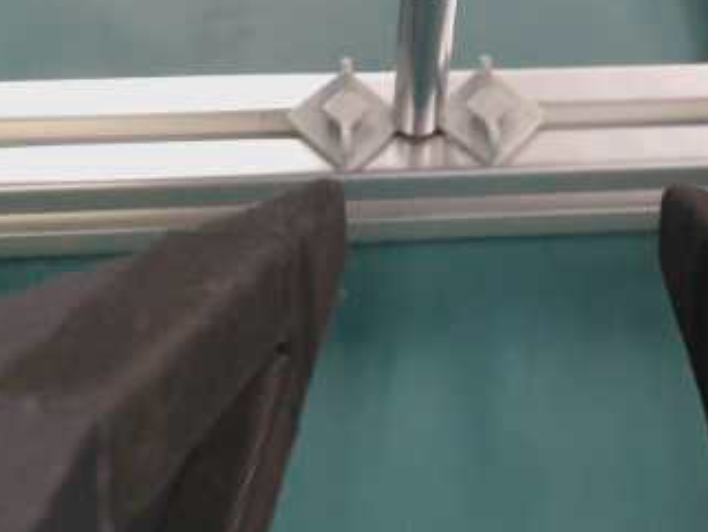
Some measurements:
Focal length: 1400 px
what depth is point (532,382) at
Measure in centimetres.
32.2 cm
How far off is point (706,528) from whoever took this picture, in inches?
12.0 in
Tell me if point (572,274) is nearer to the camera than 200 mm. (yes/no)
no
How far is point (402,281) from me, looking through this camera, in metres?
0.334 m
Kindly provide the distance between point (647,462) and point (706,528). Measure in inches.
0.8 in
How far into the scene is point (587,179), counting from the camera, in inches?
12.8 in
